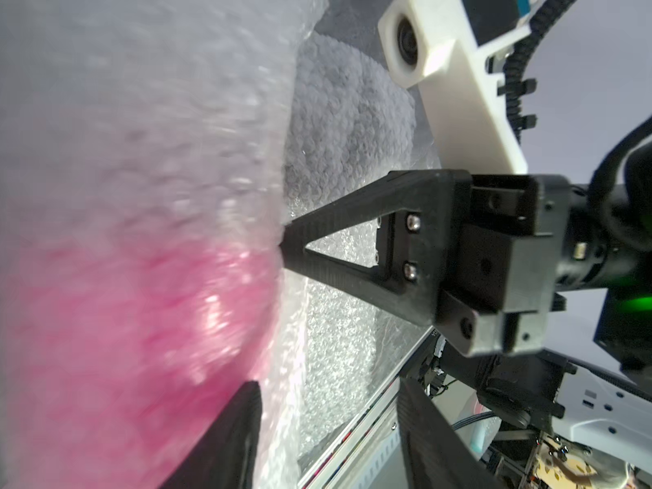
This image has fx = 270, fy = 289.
**Question:** left/right distance from the fingertips to the bubble wrap near column 353, row 114
[millimeters]
**Answer:** Right 24 mm

**Question:** Which vertical way does the arm shift, in its camera's picture, to aim straight at the bubble wrap near column 353, row 114?
**Answer:** Up

**Question:** Would the hand remain short of the bubble wrap near column 353, row 114 following a 400 mm forward move along its axis?
**Answer:** No

